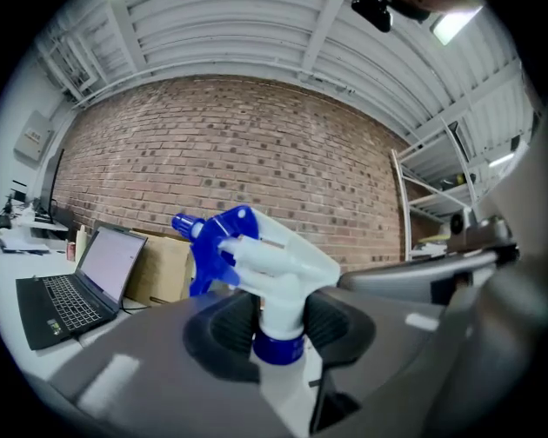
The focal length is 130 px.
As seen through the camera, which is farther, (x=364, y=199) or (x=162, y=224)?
(x=364, y=199)

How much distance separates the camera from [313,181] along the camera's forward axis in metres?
0.756

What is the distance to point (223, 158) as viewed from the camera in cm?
66.5

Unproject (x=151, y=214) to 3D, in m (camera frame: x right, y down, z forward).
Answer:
(-0.644, -0.024, 0.544)

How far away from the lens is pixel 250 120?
2.415ft

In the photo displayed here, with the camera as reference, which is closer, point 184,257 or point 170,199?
point 184,257

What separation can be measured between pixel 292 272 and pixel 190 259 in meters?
0.452

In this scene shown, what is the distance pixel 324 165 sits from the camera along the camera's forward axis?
2.599 feet

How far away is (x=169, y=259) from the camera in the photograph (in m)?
0.356

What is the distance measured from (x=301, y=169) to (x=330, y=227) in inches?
15.11

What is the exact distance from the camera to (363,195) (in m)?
0.834

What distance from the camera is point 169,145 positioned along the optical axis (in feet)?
1.992

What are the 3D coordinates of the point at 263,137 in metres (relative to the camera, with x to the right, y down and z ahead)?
(-0.062, -0.504, 0.734)

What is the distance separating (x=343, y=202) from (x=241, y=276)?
0.851m

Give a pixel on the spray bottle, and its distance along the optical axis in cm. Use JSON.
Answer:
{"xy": [275, 262], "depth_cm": 7.8}

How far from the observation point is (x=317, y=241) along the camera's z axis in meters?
0.702

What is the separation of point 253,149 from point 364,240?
3.013 ft

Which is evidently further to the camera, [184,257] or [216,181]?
[216,181]
